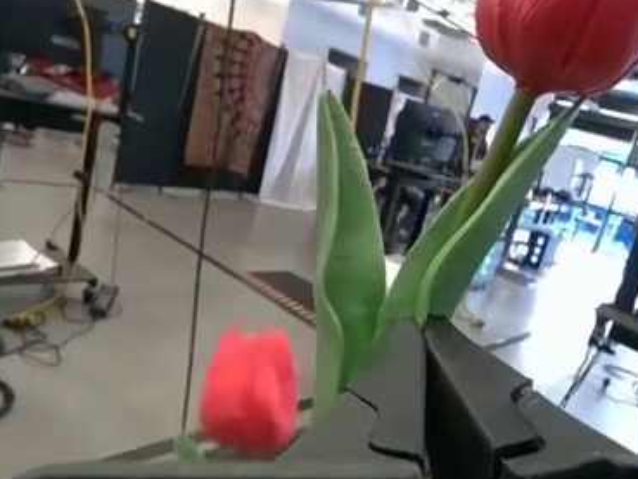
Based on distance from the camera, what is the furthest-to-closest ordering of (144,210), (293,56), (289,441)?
(293,56) > (144,210) > (289,441)

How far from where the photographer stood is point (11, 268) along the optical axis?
2730 mm

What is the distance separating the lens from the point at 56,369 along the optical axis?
91.56 inches

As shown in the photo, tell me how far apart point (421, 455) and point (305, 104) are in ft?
20.49

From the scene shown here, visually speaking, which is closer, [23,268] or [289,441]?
[289,441]

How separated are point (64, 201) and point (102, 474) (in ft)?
15.52

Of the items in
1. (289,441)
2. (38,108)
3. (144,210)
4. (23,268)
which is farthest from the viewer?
(144,210)

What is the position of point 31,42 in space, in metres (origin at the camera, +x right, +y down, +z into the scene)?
(-1.190, -0.820, 2.439)

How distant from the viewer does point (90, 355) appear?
8.183 feet

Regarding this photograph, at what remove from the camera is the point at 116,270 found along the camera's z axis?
11.457ft

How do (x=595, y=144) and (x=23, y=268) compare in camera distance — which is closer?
(x=23, y=268)

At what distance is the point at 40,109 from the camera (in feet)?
8.12

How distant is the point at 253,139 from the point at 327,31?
1436mm

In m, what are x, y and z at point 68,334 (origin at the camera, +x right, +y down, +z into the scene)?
(-1.131, 0.433, 2.614)

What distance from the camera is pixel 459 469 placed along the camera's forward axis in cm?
7.4

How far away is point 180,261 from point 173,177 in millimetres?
1856

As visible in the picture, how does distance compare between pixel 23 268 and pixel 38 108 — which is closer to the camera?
pixel 38 108

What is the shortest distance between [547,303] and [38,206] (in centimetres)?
425.9

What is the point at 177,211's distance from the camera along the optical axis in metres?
5.18

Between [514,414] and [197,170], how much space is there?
5.82m

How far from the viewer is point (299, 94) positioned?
6065 mm

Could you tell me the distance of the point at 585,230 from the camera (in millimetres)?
5192

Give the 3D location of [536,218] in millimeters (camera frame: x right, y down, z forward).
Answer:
(2192, -209, 5485)
